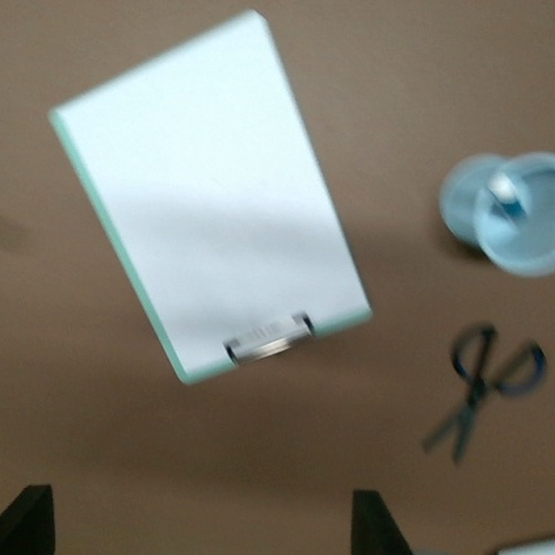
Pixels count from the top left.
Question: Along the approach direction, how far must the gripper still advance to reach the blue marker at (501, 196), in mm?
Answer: 233 millimeters

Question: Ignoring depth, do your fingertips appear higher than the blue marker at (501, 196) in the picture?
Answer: no

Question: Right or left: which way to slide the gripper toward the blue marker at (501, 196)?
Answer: right

